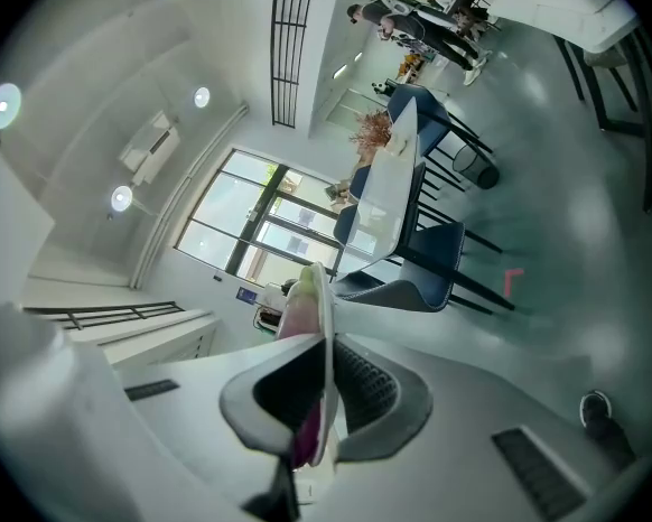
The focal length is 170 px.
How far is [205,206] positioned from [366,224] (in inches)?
209.46

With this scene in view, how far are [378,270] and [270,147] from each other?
4.963 meters

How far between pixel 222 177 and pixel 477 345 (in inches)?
252.51

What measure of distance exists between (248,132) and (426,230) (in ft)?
20.827

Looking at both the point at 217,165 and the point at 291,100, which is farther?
the point at 217,165

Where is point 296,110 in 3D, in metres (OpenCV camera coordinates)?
(-0.904, -4.336, 3.860)

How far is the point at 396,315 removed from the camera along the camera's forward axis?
1.544 metres

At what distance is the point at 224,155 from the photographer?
14.589 feet

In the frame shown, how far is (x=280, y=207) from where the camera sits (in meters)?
4.695

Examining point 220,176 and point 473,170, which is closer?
point 473,170

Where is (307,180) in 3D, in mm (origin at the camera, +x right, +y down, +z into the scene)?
(-593, -2502, 4970)

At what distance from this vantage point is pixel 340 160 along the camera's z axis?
15.906ft

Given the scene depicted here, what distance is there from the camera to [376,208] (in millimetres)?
800

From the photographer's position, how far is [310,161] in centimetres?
471.2

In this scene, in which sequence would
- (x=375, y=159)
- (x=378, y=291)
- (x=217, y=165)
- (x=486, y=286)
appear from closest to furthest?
(x=378, y=291), (x=486, y=286), (x=375, y=159), (x=217, y=165)

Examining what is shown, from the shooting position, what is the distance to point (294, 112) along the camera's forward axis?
4116 mm

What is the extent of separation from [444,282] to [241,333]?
4.438m

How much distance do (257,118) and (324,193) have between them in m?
3.765

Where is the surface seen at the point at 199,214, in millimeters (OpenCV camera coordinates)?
(-3715, -1334, 4254)

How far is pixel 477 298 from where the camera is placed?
783mm

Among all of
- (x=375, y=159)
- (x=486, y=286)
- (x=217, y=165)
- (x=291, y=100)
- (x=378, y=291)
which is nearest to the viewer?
(x=378, y=291)

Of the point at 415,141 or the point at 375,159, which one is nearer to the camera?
the point at 415,141

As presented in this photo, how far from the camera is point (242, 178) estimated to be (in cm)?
461.5
